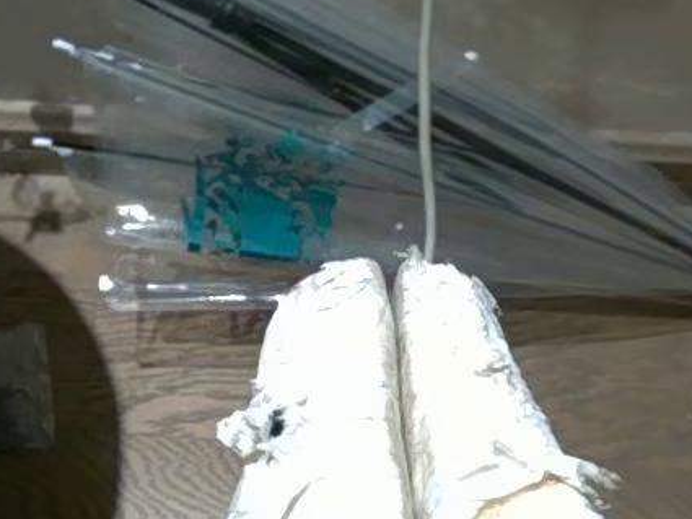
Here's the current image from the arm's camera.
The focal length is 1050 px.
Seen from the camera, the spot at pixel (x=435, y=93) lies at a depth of 25.9in.
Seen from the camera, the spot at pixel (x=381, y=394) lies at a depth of 3.5in.
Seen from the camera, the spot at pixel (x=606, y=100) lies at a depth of 31.7in.
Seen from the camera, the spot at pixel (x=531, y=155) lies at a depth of 27.5in.
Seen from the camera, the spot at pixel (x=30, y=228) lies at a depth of 33.7in.
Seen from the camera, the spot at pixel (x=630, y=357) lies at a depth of 31.9in.
